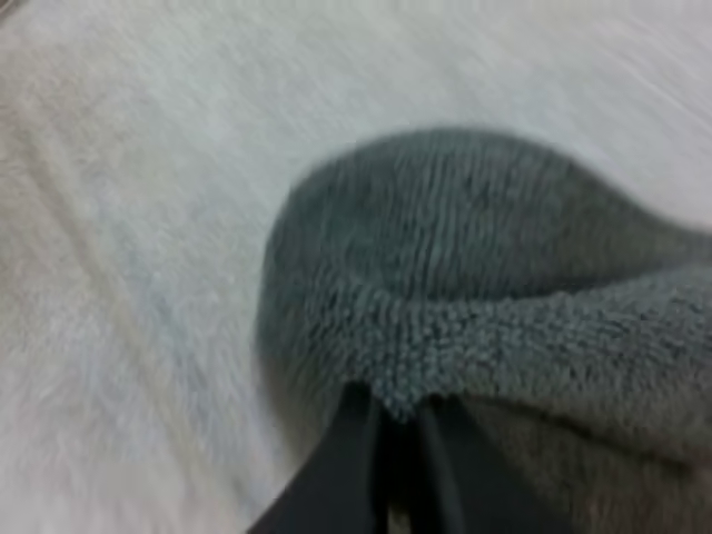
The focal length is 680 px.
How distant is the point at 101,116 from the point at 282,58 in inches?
5.03

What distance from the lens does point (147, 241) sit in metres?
0.407

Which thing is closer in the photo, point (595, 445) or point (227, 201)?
point (595, 445)

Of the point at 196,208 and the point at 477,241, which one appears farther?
the point at 196,208

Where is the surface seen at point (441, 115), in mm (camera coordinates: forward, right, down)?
(374, 43, -90)

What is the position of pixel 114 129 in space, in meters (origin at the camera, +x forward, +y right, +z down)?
(0.439, -0.161, -0.095)

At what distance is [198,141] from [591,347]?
0.292 m

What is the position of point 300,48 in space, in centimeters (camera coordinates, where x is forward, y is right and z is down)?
(41.4, -3.8, -13.9)

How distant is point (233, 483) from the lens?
346mm

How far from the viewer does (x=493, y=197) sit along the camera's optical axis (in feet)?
0.805

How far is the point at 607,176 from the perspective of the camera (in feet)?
1.105

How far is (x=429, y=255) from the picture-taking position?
0.758ft

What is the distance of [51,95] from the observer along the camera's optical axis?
463 mm

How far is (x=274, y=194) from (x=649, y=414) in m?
0.246

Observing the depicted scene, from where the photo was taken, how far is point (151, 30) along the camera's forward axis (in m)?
0.452

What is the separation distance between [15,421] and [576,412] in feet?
1.085

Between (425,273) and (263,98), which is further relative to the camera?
(263,98)

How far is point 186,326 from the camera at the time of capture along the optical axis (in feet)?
1.253

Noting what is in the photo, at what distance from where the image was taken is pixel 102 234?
0.418 meters

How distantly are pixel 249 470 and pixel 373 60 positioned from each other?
0.239m

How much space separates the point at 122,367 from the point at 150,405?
30 millimetres
